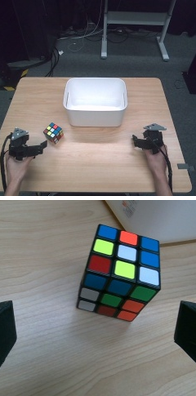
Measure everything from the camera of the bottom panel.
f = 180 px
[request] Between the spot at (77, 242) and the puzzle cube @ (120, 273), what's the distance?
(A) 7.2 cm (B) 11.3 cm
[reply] B
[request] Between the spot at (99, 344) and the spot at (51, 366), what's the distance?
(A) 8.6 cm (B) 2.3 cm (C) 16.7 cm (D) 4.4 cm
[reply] D
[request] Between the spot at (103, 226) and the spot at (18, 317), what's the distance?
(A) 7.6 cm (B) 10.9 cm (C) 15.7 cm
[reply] B
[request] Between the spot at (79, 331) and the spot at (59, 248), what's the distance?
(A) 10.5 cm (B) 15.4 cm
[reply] A
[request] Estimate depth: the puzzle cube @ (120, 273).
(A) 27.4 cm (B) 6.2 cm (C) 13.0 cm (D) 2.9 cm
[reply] C
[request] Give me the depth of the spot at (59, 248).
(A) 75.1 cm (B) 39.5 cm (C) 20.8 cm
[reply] C
